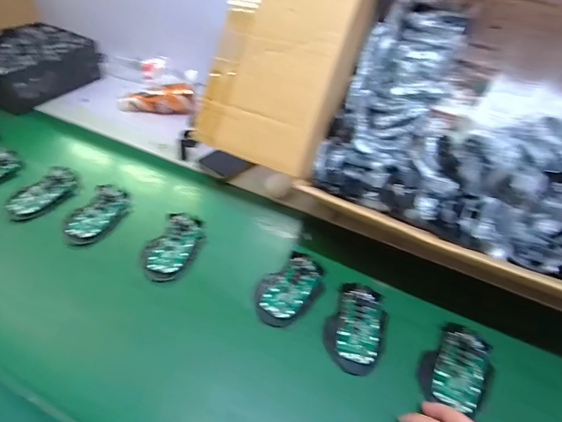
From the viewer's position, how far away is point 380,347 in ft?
1.436

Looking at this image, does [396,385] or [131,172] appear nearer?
[396,385]

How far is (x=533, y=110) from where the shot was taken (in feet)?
1.706

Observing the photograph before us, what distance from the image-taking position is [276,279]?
1.578ft

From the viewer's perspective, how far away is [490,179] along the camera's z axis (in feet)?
1.512

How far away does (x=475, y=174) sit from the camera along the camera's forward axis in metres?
0.461

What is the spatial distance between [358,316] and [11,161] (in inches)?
24.40

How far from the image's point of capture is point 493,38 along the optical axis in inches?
20.79

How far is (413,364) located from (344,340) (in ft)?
0.278

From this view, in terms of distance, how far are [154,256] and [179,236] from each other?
0.047 meters

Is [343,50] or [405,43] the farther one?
[405,43]

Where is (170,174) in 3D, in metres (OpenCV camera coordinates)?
(-0.199, -0.065, 0.616)

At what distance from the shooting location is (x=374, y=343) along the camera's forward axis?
0.436 m

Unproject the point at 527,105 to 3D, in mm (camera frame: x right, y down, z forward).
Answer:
(357, -154, 519)

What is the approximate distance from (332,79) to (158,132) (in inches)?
16.38

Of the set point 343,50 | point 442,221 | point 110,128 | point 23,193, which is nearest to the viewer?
point 343,50

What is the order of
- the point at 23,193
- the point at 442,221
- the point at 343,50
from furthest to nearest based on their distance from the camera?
the point at 23,193 > the point at 442,221 > the point at 343,50

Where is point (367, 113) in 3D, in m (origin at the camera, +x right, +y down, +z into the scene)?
(0.124, -0.141, 0.508)

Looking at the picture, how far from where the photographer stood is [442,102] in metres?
0.535

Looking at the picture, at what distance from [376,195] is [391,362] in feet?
0.762

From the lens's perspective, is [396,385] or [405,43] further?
[405,43]

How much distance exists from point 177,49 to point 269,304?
78.6 cm

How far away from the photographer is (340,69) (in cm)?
45.4
